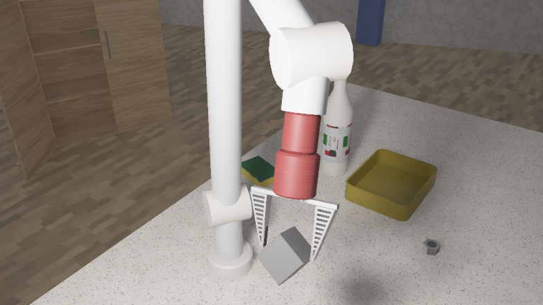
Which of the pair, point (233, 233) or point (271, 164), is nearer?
point (233, 233)

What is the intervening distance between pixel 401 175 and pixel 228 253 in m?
0.559

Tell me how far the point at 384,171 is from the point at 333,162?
0.147 meters

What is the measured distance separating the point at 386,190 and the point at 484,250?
274mm

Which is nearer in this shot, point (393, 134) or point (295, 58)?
point (295, 58)

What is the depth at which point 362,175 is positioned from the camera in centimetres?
128.4

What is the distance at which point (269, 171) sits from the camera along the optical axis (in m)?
1.268

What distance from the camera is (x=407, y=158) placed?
129.4 centimetres

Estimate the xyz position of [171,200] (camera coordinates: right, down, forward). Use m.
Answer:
(-0.501, 0.237, 2.419)

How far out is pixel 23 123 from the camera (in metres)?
2.482

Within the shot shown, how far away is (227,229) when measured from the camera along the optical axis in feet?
3.090

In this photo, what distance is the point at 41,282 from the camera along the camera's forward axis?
195.7 centimetres

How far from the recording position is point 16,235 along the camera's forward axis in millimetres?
2196

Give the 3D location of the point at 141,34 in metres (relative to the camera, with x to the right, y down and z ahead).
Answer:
(-0.749, -0.680, 2.778)

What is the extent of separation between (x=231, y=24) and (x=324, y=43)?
185 millimetres

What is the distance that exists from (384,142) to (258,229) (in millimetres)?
904

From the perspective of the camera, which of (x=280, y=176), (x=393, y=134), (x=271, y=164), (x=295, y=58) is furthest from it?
(x=393, y=134)

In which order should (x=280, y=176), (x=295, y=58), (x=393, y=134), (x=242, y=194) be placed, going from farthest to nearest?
(x=393, y=134), (x=242, y=194), (x=280, y=176), (x=295, y=58)

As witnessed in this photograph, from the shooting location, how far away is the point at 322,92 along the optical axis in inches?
22.61

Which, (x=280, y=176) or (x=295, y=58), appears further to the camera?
(x=280, y=176)

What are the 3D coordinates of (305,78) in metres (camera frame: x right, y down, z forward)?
(0.040, -0.087, 0.562)

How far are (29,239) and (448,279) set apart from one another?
1.876 meters

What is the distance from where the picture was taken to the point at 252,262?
1013mm
